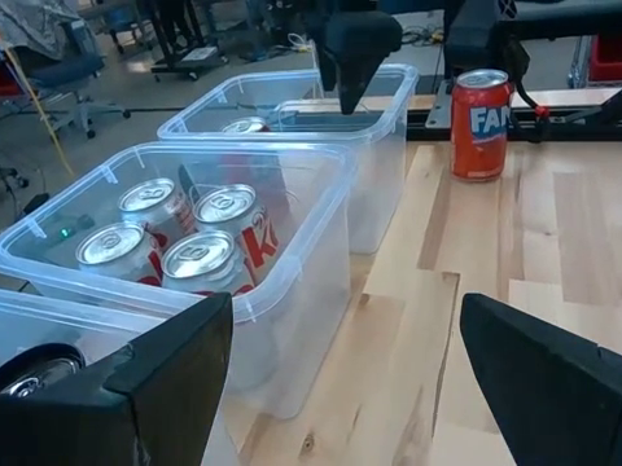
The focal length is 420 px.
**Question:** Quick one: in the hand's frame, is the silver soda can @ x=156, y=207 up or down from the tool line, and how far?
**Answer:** down by 1.9 in

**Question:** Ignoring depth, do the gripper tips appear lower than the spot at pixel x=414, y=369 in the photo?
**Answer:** no

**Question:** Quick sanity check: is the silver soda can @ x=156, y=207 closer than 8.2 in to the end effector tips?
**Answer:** no

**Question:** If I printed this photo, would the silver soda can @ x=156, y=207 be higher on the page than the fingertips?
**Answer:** yes

